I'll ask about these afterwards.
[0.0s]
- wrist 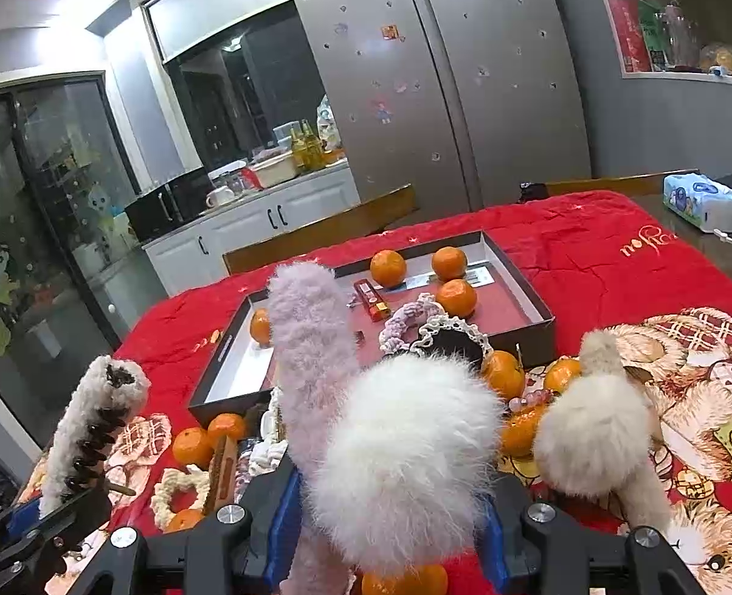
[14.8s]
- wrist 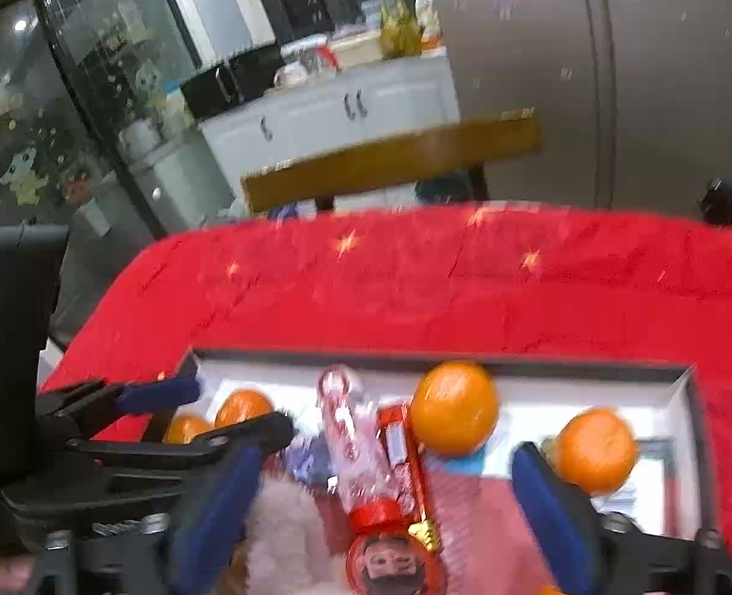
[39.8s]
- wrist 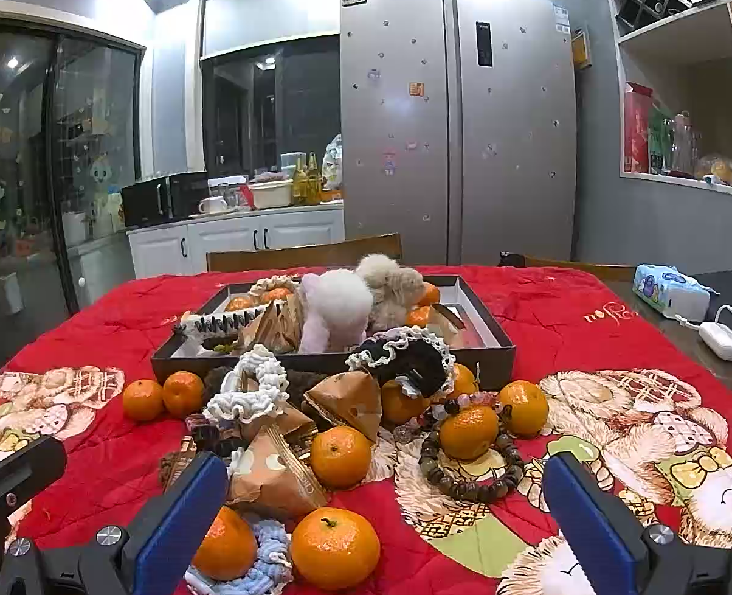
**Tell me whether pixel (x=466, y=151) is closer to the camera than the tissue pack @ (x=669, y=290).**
No

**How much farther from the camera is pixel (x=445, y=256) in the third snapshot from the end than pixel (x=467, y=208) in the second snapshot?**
6.3cm

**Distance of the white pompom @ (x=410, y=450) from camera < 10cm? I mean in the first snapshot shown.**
Yes

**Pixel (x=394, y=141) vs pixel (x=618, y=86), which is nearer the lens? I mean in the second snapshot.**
Pixel (x=394, y=141)

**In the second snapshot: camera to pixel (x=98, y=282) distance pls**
Approximately 142.1cm

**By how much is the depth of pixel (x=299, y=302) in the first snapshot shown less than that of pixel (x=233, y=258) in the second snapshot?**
30.9cm

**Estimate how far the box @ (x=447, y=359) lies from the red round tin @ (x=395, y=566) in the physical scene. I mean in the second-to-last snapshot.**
Approximately 10.0cm

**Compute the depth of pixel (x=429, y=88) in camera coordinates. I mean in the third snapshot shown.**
Approximately 121.1cm

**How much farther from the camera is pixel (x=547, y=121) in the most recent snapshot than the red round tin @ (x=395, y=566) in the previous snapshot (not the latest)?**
107.3cm

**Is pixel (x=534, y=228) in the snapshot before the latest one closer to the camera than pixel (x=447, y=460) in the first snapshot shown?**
No

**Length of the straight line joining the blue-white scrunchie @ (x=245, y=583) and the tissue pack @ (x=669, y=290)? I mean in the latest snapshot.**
Approximately 63.7cm

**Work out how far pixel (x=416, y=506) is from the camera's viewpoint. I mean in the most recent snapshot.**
Approximately 18.5cm

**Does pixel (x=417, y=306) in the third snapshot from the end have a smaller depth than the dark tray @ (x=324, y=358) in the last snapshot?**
No

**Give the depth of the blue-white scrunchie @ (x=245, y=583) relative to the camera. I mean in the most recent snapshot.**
Approximately 12.6cm

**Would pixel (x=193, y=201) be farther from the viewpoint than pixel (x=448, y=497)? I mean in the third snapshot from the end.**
Yes

